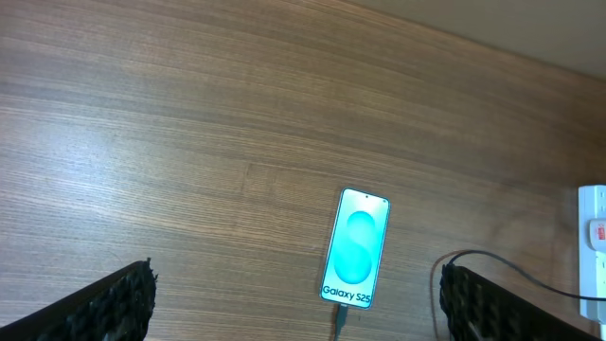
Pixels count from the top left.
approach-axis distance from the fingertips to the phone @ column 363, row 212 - 277 mm
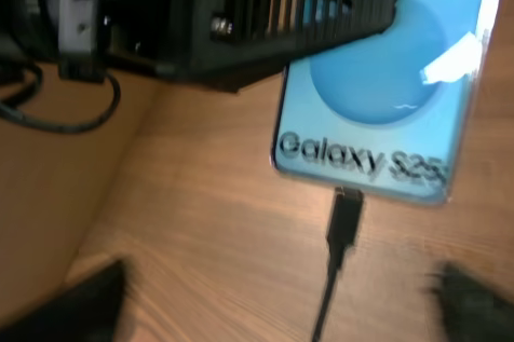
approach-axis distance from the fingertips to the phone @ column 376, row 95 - 60 mm
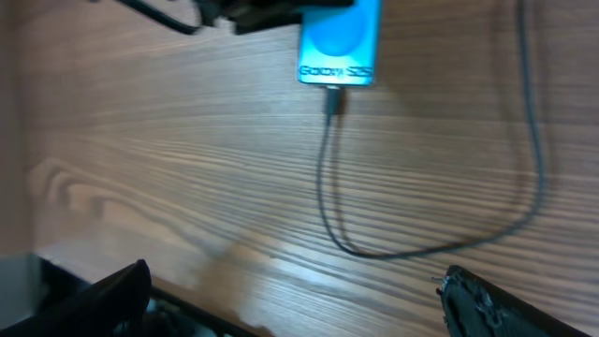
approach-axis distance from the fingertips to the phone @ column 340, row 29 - 224 mm
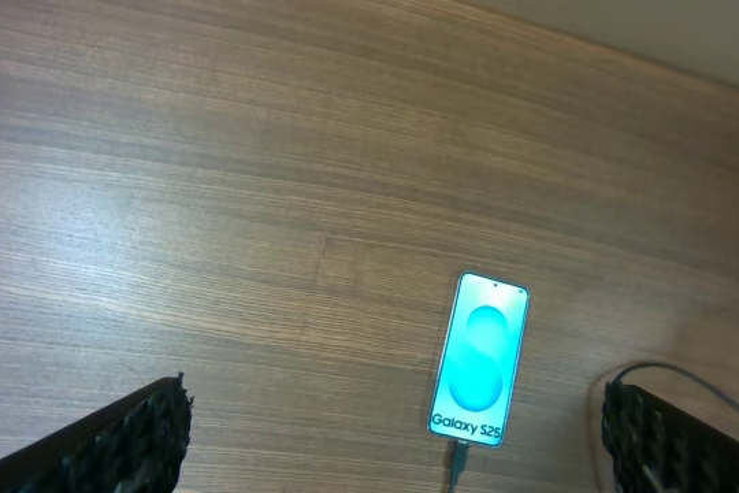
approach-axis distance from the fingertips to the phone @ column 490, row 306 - 278 mm
